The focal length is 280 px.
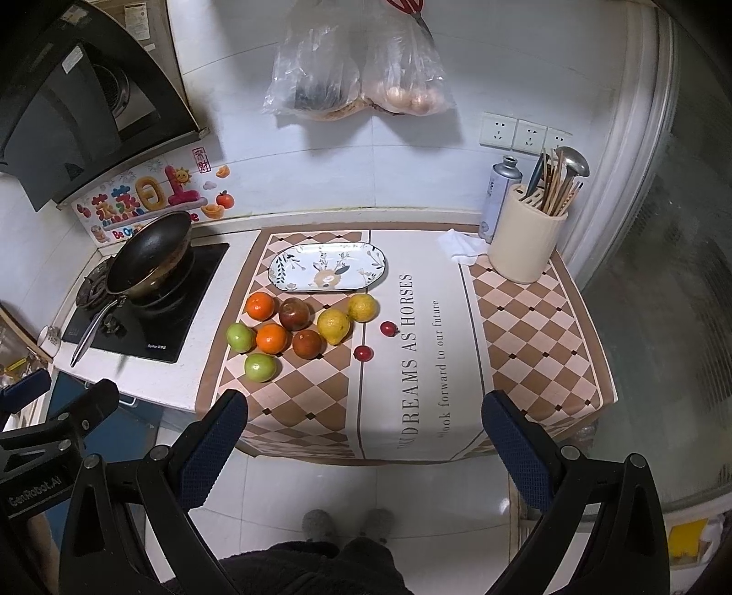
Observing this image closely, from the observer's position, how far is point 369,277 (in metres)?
0.635

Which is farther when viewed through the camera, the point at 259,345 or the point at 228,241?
the point at 228,241

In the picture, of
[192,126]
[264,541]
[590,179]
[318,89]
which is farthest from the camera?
[264,541]

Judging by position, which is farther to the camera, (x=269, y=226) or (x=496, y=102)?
(x=269, y=226)

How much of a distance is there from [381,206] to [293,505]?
3.881ft

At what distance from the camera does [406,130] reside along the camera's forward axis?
0.561 m

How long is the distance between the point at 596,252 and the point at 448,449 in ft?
2.179

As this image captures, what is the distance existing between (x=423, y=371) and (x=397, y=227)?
427 mm

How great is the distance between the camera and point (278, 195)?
72.1 cm

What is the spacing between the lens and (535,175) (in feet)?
1.591

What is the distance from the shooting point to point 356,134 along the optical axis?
578 millimetres

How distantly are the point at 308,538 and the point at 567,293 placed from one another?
121.8 cm

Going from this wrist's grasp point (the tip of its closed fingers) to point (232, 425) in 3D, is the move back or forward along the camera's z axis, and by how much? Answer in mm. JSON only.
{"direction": "back", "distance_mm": 32}

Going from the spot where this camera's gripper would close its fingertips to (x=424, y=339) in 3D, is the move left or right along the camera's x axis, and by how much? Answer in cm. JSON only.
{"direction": "right", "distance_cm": 11.7}

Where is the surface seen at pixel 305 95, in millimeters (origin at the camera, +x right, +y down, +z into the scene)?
(-108, -398, 404)

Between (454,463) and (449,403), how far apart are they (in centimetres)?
79.7

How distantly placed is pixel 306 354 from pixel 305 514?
0.894 metres

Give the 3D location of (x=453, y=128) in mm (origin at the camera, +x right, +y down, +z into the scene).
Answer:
(210, -431, 543)

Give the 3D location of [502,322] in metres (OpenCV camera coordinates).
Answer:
(0.295, 0.025, 0.554)

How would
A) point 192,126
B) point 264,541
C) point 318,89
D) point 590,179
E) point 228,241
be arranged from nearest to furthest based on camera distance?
point 318,89 → point 192,126 → point 590,179 → point 228,241 → point 264,541

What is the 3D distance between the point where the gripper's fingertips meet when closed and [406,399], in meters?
0.369

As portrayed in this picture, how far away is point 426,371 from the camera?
1.649 ft

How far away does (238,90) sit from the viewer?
18.13 inches

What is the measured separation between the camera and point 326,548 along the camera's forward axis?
69.1 centimetres

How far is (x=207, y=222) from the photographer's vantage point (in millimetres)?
785

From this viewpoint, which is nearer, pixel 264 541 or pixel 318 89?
pixel 318 89

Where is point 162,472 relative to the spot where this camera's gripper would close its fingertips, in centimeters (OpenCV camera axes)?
(-6.0, 1.1, -7.2)
